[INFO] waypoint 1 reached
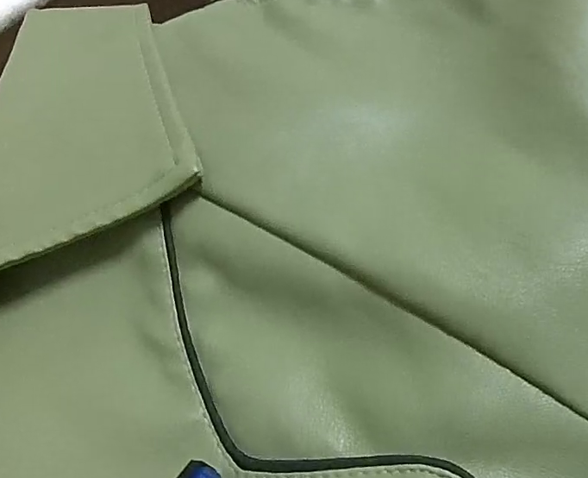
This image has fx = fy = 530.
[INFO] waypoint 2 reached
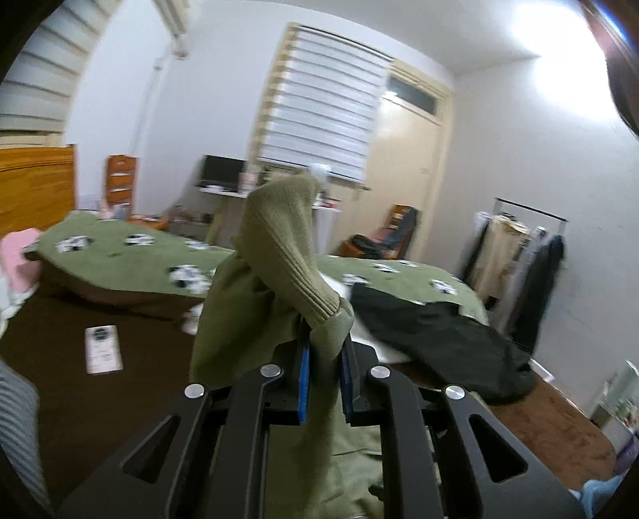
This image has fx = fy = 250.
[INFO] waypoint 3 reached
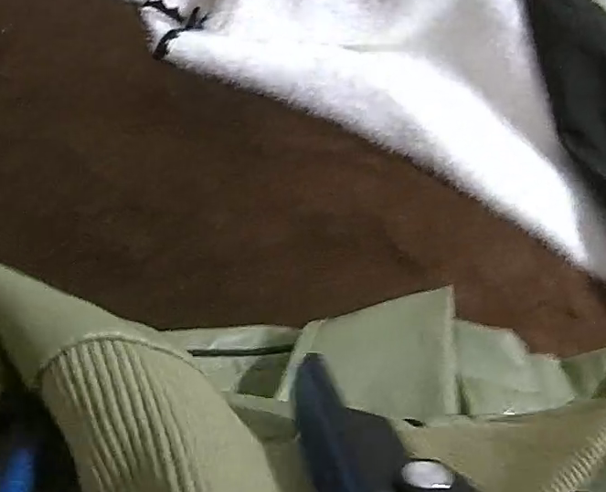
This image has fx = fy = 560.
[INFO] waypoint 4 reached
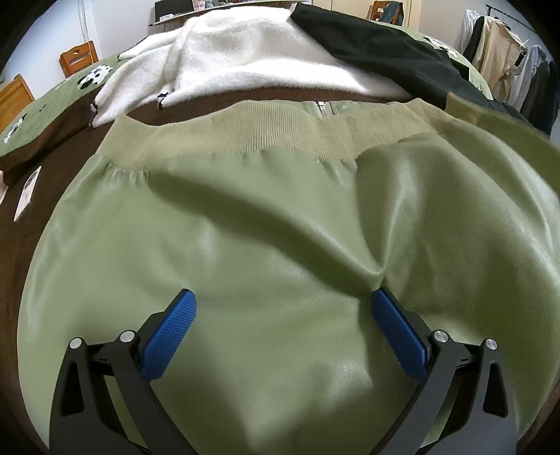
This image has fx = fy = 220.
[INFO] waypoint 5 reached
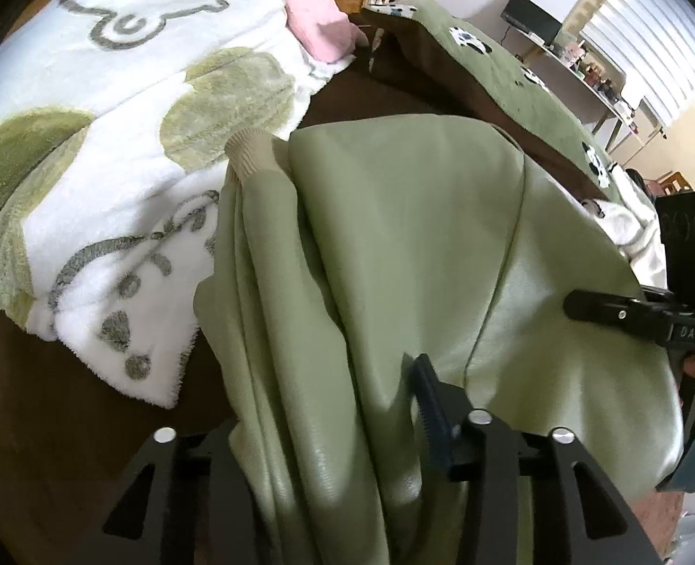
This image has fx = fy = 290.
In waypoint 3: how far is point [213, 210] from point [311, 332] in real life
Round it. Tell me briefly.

The real-world distance between point [311, 332] and point [213, 210] is approximately 8cm.

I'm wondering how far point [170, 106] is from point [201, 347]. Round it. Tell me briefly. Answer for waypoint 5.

The straight-line distance between point [201, 347] and point [170, 106] is 24cm.

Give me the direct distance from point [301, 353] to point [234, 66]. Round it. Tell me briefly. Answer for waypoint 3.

As the crow flies, point [301, 353] to point [234, 66] is 19cm.

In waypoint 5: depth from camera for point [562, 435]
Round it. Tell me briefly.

Point [562, 435] sits 6cm from the camera.

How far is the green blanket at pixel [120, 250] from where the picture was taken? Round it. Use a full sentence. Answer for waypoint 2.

The image puts the green blanket at pixel [120, 250] at a depth of 56cm.

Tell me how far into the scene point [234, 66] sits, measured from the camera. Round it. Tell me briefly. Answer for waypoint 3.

The distance between the lens and point [234, 66] is 32cm.

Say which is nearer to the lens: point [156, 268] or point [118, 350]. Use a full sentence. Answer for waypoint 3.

Of point [156, 268] and point [118, 350], the camera is closer to point [118, 350].

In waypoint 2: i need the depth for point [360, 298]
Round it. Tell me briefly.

Measured from the camera, point [360, 298] is 71cm away.

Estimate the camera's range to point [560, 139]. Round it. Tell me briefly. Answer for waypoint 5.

Point [560, 139] sits 44cm from the camera.

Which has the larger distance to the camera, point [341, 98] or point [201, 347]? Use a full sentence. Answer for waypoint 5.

Checking point [341, 98] against point [201, 347], the farther from the camera turns out to be point [341, 98].

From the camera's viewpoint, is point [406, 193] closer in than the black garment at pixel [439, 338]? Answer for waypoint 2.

no

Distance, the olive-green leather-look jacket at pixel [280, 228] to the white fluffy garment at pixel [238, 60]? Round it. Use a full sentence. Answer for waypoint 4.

The Euclidean distance from the olive-green leather-look jacket at pixel [280, 228] to the white fluffy garment at pixel [238, 60] measures 34cm.

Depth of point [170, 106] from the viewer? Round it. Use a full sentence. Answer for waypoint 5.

From the look of it, point [170, 106] is 22cm from the camera.

